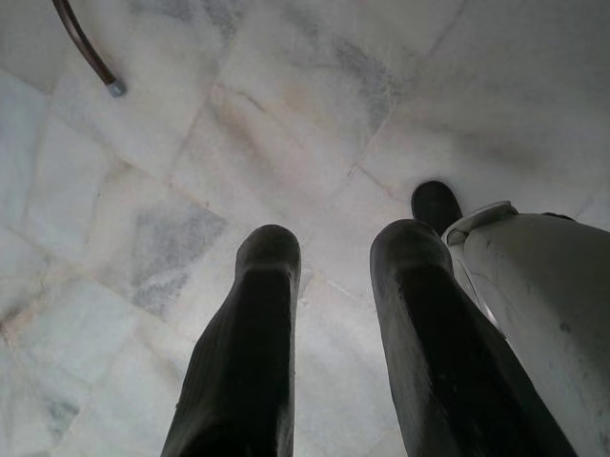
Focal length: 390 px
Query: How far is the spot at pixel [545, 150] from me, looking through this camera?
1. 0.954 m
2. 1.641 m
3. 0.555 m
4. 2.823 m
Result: 3
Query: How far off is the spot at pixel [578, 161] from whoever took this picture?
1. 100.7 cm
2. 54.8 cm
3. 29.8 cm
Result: 2
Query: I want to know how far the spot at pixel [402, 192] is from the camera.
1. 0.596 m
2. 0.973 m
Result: 1
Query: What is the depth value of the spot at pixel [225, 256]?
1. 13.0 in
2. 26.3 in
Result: 2
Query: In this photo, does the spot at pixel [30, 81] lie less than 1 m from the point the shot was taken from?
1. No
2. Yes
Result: 2
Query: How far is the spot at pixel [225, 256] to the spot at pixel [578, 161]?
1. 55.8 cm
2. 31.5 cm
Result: 1
